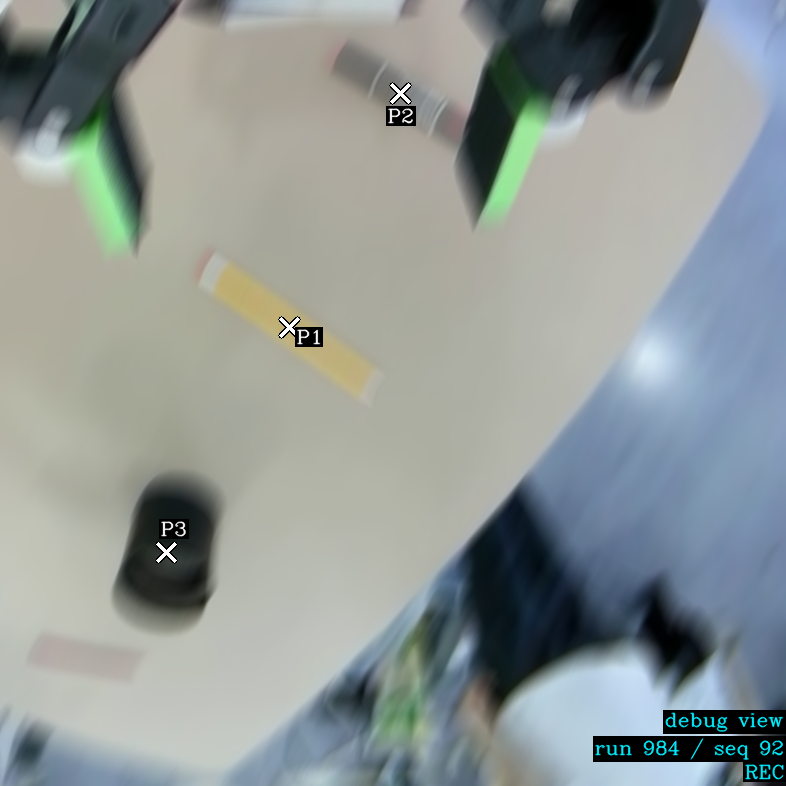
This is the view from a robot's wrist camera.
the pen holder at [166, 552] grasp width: 74 millimetres
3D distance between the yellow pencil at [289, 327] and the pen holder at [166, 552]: 208 millimetres
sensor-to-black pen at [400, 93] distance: 393 millimetres
